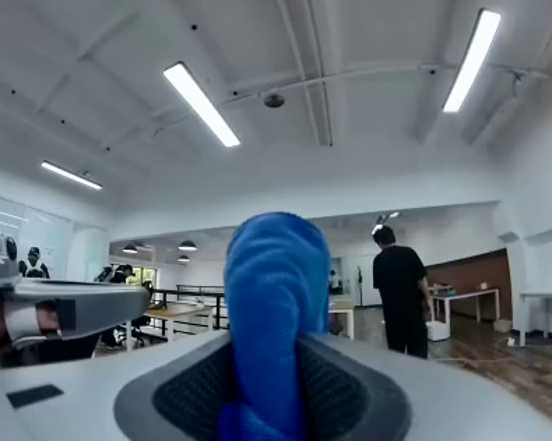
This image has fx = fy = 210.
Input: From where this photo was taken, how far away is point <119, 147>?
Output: About 3.524 m
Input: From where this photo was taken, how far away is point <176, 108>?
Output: About 2.862 m
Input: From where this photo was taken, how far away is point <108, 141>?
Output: About 3.335 m
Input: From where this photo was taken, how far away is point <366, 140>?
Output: About 3.382 m
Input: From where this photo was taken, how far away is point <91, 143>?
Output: About 3.260 m
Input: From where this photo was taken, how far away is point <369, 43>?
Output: About 1.846 m
